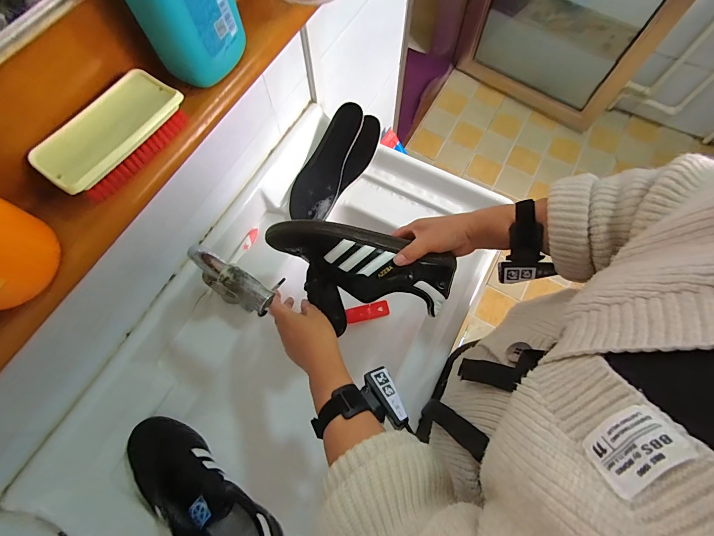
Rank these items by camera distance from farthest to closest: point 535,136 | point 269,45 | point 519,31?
point 535,136 → point 519,31 → point 269,45

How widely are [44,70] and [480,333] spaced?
1447 mm

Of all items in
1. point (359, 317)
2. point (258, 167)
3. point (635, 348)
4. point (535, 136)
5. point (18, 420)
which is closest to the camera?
point (635, 348)

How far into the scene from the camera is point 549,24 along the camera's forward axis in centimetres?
149.9

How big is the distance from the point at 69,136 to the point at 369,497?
1.357 ft

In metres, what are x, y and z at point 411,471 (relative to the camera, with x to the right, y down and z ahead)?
(0.048, 0.178, 0.301)

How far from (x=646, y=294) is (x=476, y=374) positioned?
0.611ft

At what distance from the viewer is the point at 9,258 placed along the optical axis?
0.26 m

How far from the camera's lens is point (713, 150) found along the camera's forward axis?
1.71 meters

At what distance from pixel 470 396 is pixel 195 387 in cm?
47.9

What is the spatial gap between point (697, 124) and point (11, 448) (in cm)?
258.4

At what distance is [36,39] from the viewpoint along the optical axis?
28.5cm

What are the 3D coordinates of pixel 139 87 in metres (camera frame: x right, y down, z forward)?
(-0.215, -0.178, 0.339)

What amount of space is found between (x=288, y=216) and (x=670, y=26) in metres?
1.75

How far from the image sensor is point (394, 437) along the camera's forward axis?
32.5 cm

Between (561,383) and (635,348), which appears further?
(561,383)

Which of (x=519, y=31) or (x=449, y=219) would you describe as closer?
(x=449, y=219)

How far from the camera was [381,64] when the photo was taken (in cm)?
111.2

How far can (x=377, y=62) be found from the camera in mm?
1104

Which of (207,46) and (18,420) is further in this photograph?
(18,420)

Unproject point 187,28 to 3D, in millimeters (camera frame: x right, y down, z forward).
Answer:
(-158, -223, 321)

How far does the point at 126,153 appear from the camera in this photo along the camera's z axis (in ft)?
1.06

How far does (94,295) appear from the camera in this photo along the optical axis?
0.51 meters
